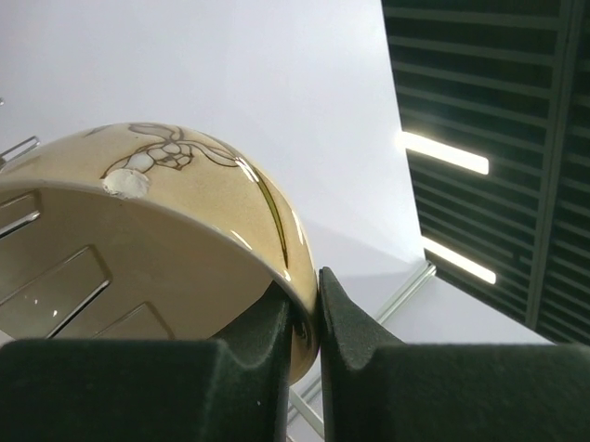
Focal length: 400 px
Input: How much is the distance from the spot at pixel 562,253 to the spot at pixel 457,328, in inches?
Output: 61.2 in
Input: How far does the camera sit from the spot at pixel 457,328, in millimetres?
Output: 998 mm
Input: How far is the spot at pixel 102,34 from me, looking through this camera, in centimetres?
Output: 44.4 cm
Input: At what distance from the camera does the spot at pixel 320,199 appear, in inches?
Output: 29.9 in
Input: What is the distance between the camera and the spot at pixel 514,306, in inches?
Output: 110.1 in
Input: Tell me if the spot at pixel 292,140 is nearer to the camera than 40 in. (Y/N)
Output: Y
